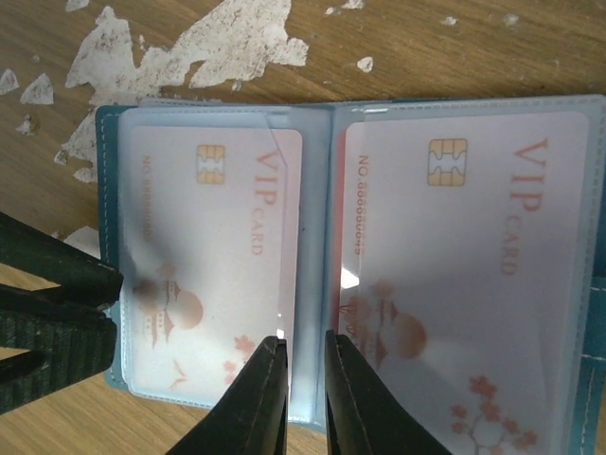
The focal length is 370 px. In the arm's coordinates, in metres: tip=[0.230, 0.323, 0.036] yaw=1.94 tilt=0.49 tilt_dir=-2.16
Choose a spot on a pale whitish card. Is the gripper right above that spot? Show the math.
Pale whitish card: pixel (459, 250)
Where the gripper would land: (320, 338)
Offset right in the picture ≈ 0.036 m
Offset up in the picture ≈ 0.028 m
Picture right, in the arm's axes = (cos(yaw), sin(yaw)) = (cos(1.94), sin(1.94)) = (-0.361, 0.933)
Picture up, in the arm's axes = (-sin(yaw), cos(yaw)) = (-0.933, -0.361)
Move = offset right · picture right + offset up · picture up = 0.036 · (-0.361, 0.933) + 0.028 · (-0.933, -0.361) = (-0.039, 0.023) m
New position = tip + move = (0.230, 0.323) + (-0.039, 0.023) = (0.191, 0.346) m
Distance to move = √((-0.039)² + 0.023²) = 0.045 m
Lined up (within 0.02 m)? 0.045 ≥ 0.02, so no
